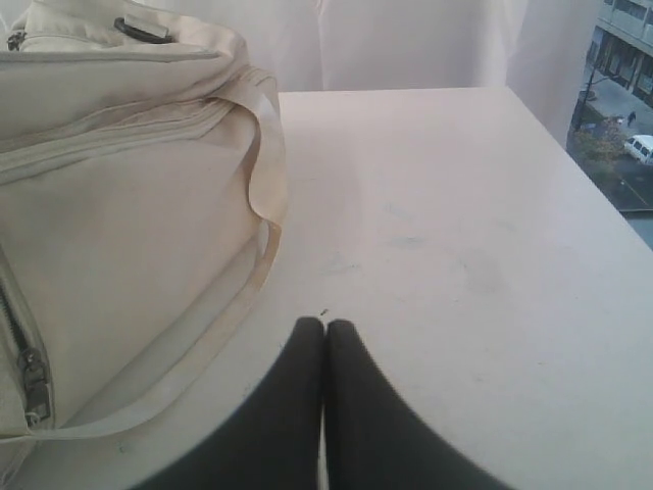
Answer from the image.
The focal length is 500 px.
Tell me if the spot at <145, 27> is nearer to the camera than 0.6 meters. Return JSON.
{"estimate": true}
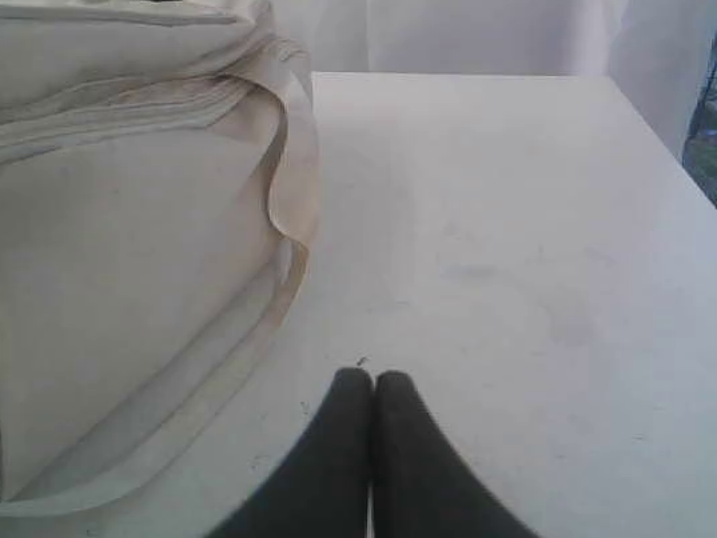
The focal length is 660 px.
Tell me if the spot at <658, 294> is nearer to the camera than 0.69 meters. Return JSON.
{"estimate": true}
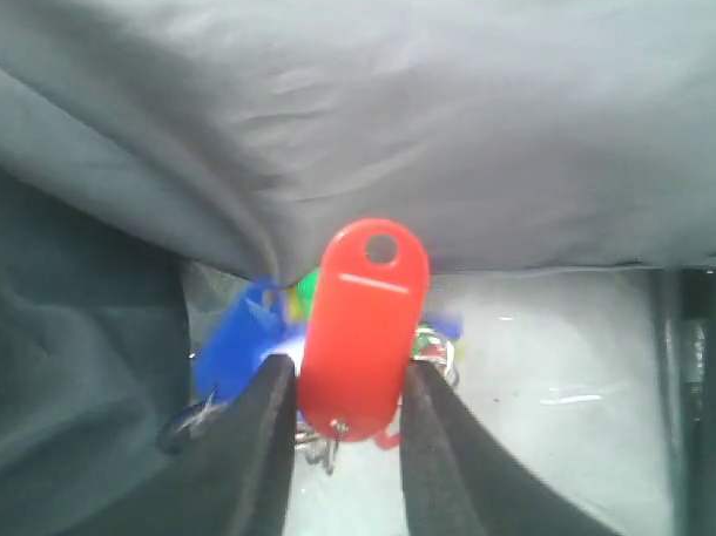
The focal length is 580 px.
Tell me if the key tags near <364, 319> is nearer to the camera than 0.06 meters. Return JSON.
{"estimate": false}
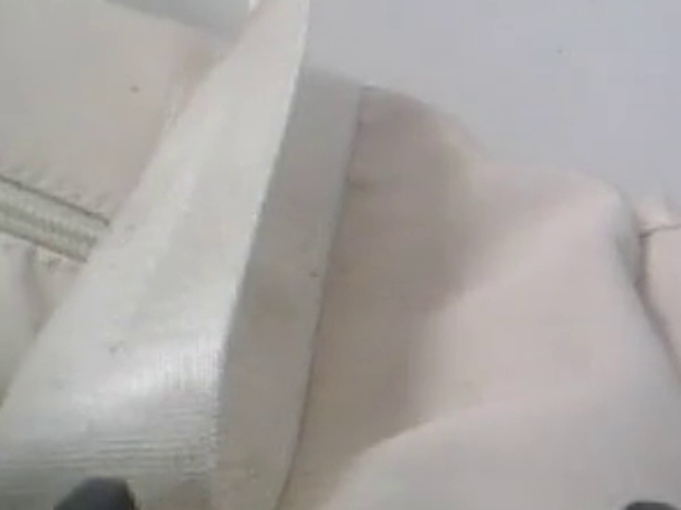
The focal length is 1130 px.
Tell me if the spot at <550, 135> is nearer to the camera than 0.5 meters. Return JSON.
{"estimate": true}
